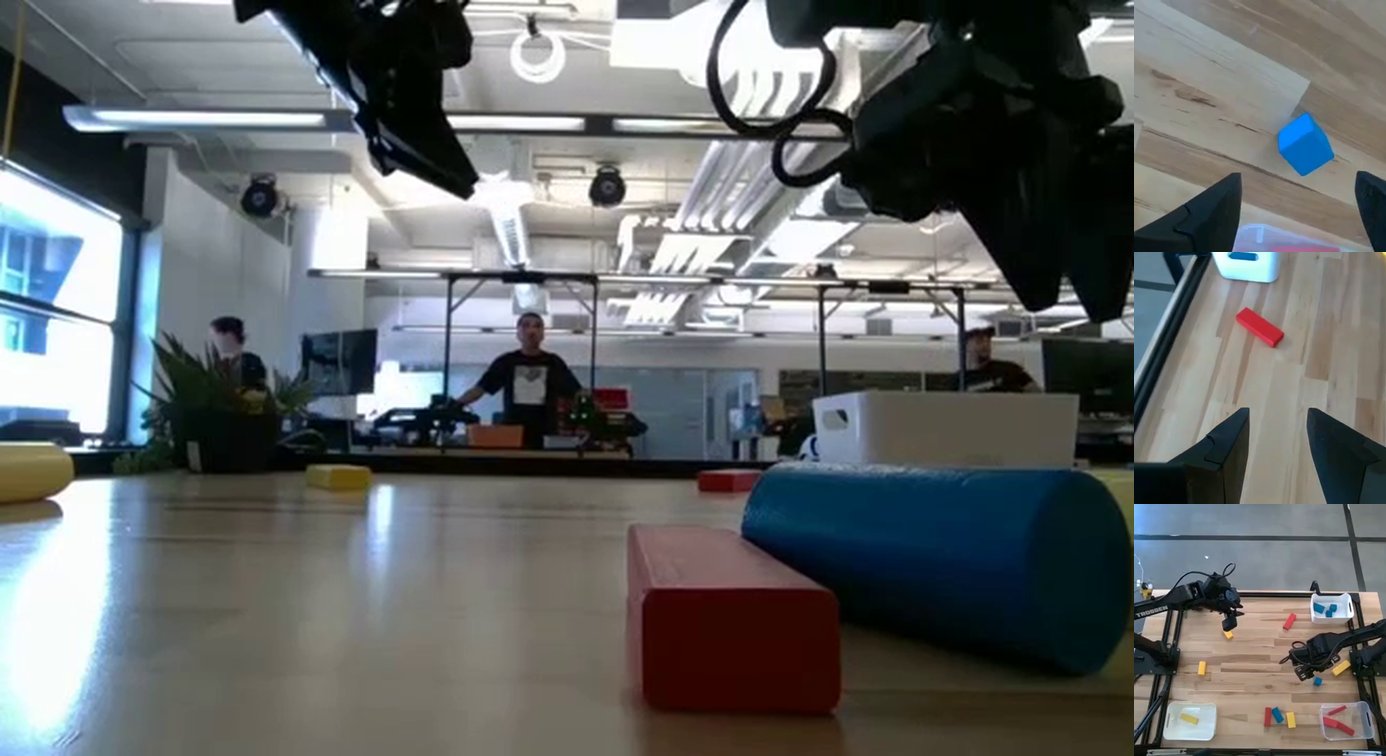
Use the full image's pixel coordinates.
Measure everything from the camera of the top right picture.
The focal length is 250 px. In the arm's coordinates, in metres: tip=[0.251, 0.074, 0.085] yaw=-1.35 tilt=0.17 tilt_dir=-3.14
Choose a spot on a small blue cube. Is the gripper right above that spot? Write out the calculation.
Small blue cube: pixel (1305, 144)
Going straight down, the gripper lands at: (1295, 100)
Error right in the picture ≈ 0.007 m
Error up in the picture ≈ -0.021 m
Picture right, in the arm's axes = (cos(yaw), sin(yaw)) = (cos(-1.35), sin(-1.35)) = (0.219, -0.976)
Picture up, in the arm's axes = (-sin(yaw), cos(yaw)) = (0.976, 0.219)
Move = error right · picture right + error up · picture up = 0.007 · (0.219, -0.976) + (-0.021) · (0.976, 0.219) = (-0.019, -0.011) m
Target = tip + move = (0.251, 0.074) + (-0.019, -0.011) = (0.232, 0.063) m
Length of the move = √((-0.019)² + (-0.011)²) = 0.022 m
Lined up (within 0.02 m)? 0.022 ≥ 0.02, so no
